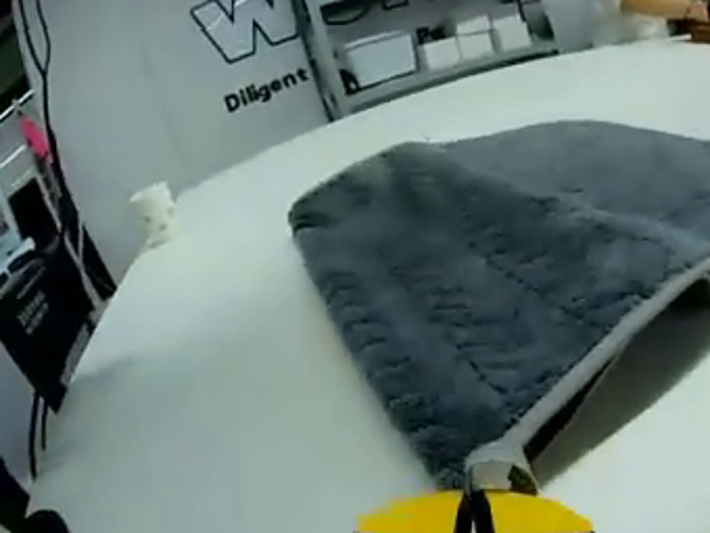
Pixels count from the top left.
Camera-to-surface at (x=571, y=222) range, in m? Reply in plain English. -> 0.211 m from the camera.
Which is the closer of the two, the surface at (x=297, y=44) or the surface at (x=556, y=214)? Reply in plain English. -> The surface at (x=556, y=214).
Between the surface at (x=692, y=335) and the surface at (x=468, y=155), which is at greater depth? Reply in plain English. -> The farther one is the surface at (x=468, y=155).
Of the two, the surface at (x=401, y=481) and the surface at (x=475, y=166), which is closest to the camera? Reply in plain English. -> Going with the surface at (x=401, y=481).
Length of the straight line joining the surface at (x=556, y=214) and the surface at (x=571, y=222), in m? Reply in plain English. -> Just about 0.015 m.
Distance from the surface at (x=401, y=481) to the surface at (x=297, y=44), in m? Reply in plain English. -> About 2.820 m.
